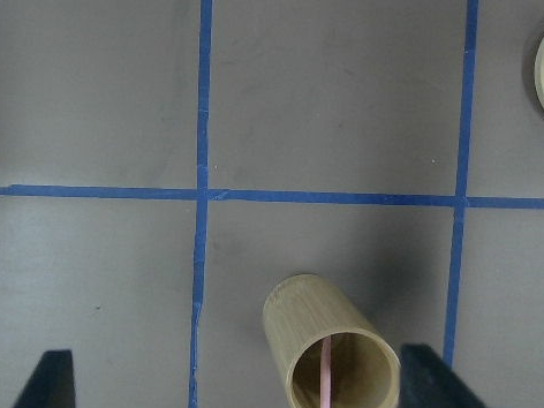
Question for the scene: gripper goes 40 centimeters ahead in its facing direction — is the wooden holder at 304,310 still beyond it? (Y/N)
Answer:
N
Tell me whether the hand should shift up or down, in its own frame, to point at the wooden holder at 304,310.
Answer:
down
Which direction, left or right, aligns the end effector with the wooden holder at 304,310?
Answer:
right
